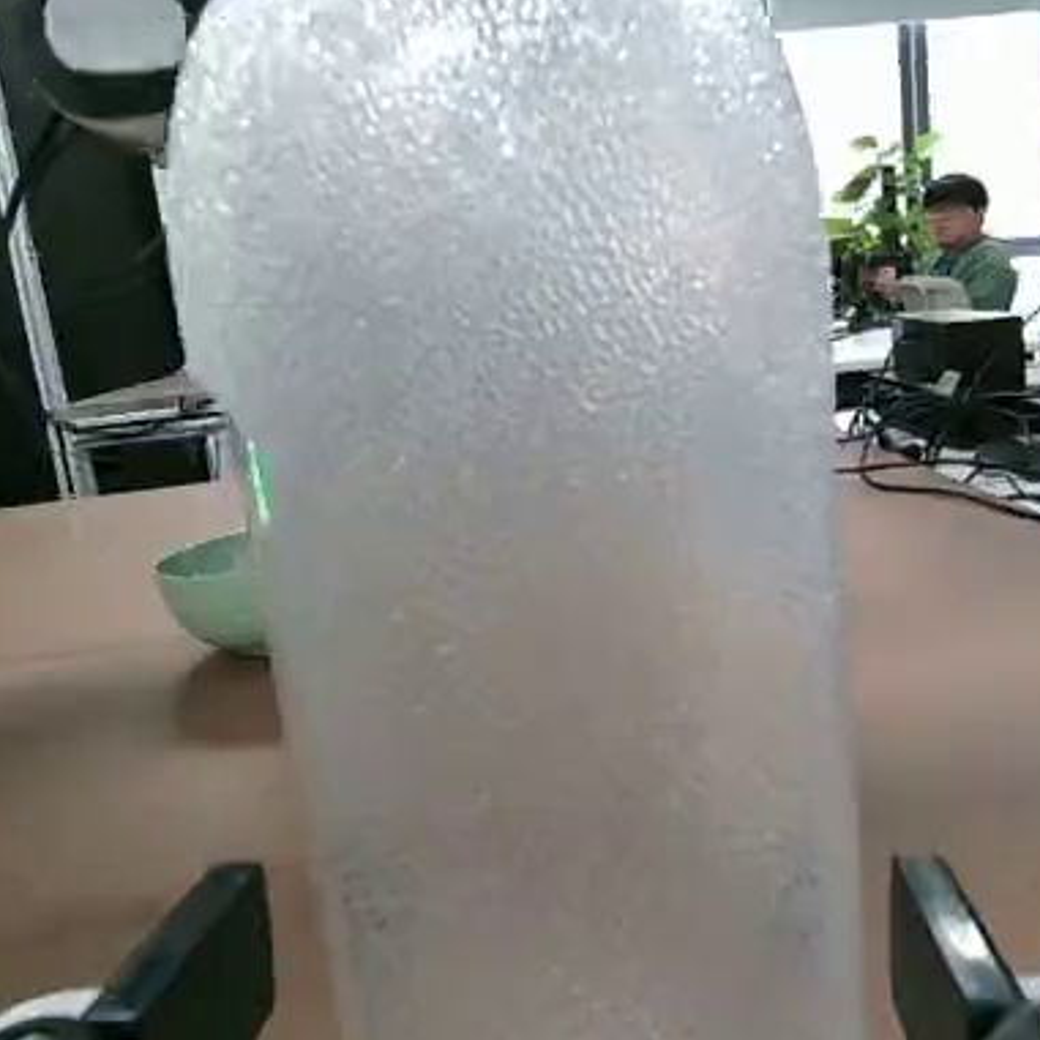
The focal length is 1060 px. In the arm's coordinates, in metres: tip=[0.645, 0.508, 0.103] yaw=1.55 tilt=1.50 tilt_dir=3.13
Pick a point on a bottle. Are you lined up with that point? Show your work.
Bottle: pixel (563, 525)
Where the gripper would land, going straight down: below the picture
Offset right in the picture ≈ 0.005 m
Offset up in the picture ≈ -0.025 m, ignoring height (the point only appears above the landing spot because of the viewpoint)
Picture right, in the arm's axes = (cos(yaw), sin(yaw)) = (cos(1.55), sin(1.55)) = (0.021, 1.000)
Picture up, in the arm's axes = (-sin(yaw), cos(yaw)) = (-1.000, 0.021)
Move = offset right * picture right + offset up * picture up = 0.005 * (0.021, 1.000) + (-0.025) * (-1.000, 0.021) = (0.025, 0.004) m
Target = tip + move = (0.645, 0.508) + (0.025, 0.004) = (0.670, 0.512) m
Distance to move = sqrt(0.025^2 + 0.004^2) = 0.025 m
Lined up (within 0.02 m)? 0.025 >= 0.02, so no
